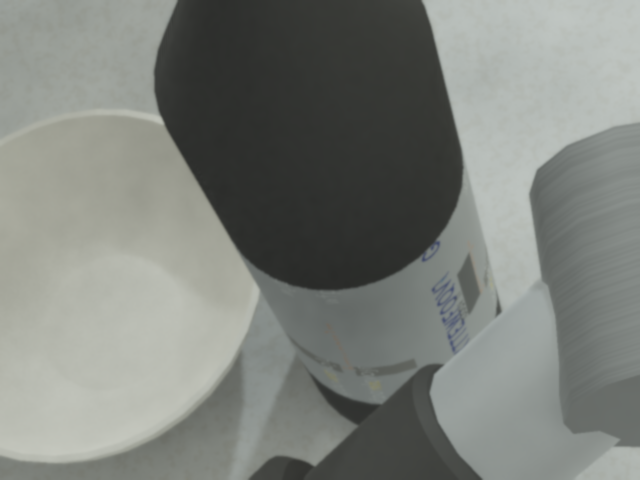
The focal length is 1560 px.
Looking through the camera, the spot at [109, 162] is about 719 mm away.
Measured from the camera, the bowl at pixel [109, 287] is 719 mm away.
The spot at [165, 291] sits 712 mm from the camera.
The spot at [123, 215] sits 727 mm from the camera.
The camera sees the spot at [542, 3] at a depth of 743 mm.
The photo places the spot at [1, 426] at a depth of 673 mm.
